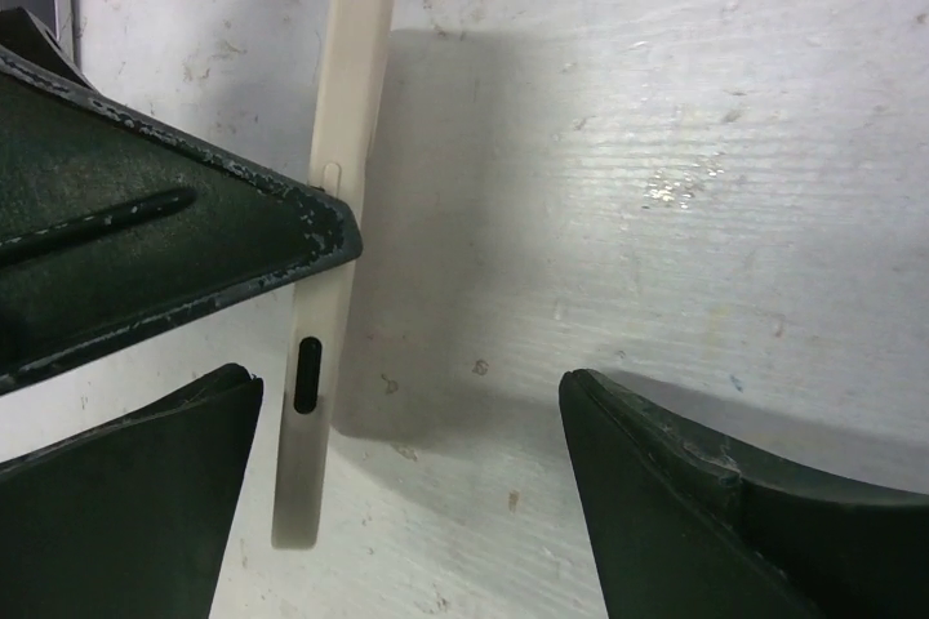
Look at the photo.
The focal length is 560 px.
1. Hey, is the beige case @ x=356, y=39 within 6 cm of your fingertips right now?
no
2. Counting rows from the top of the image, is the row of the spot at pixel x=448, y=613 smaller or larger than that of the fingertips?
larger
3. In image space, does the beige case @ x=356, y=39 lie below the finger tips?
no
